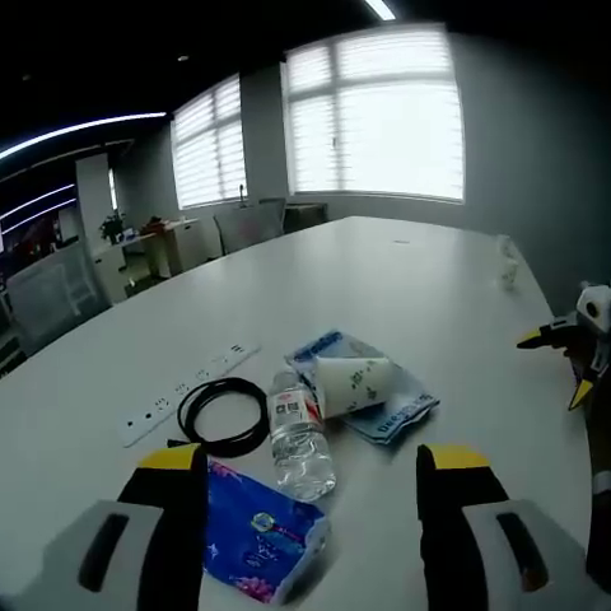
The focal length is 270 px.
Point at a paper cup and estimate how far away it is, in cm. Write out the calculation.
Position in the image: (350, 385)
Opposite edges: (355, 358), (355, 410)
Size in the image = 410 - 358 = 52 px
Real size ~ 5.9 cm
Depth = focal length * real size / size in the image = 270 * 5.9 / 52 = 30.6 cm
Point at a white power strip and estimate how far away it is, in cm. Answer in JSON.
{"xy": [143, 420], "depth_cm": 31.2}
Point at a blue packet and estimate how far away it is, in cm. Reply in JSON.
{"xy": [265, 535], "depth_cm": 15.8}
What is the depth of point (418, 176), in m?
1.85
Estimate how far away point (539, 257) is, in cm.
151.0
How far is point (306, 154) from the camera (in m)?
2.29
